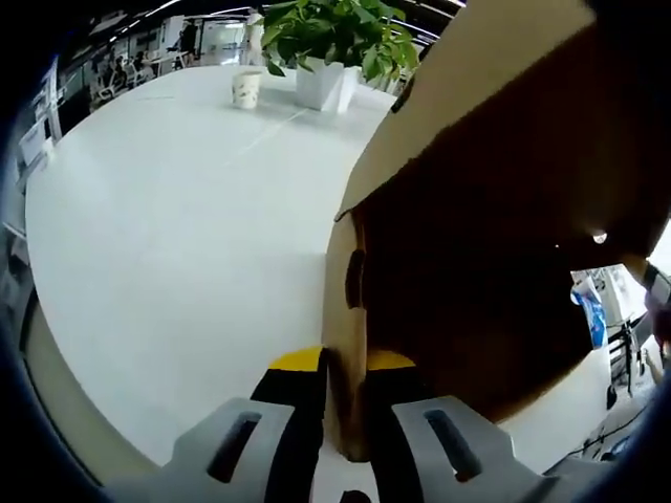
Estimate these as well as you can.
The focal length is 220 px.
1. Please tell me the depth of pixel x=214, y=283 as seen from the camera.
6.3 inches
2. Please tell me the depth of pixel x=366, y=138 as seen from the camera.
15.3 inches
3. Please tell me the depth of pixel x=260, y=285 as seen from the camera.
6.7 inches
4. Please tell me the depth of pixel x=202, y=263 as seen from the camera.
6.5 inches
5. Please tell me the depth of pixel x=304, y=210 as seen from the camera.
9.2 inches
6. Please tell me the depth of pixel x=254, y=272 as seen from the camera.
6.9 inches
